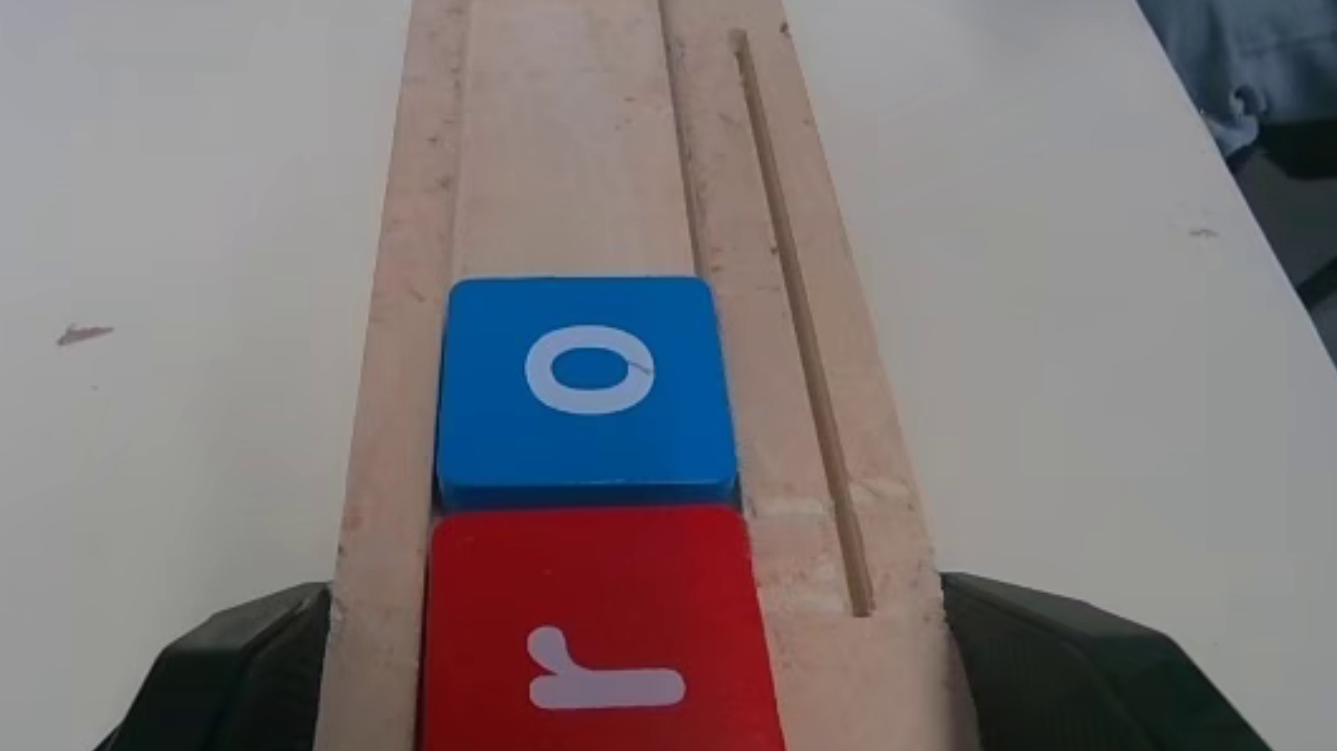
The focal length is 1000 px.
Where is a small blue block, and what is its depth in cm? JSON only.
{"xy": [586, 391], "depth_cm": 10.9}
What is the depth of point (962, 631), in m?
0.096
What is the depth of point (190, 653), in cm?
7.8
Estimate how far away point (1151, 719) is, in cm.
6.8
